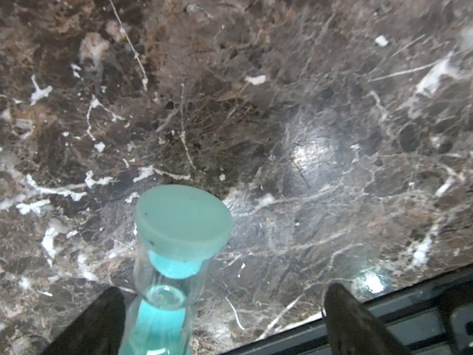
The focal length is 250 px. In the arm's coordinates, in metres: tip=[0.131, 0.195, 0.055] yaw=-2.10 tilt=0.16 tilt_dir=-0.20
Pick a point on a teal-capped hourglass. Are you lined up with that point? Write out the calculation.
Teal-capped hourglass: at (183, 219)
Going straight down, the gripper lands at: (231, 223)
Error right in the image ≈ -0.018 m
Error up in the image ≈ 0.022 m
Image right, in the arm's axes = (cos(yaw), sin(yaw)) = (cos(-2.10), sin(-2.10)) = (-0.505, -0.863)
Image up, in the arm's axes = (-sin(yaw), cos(yaw)) = (0.863, -0.505)
Move = error right × image right + error up × image up = -0.018 × (-0.505, -0.863) + 0.022 × (0.863, -0.505) = (0.028, 0.004) m
Target = tip + move = (0.131, 0.195) + (0.028, 0.004) = (0.159, 0.199) m
Length of the move = √(0.028² + 0.004²) = 0.028 m
Lined up (within 0.02 m)? 0.028 ≥ 0.02, so no
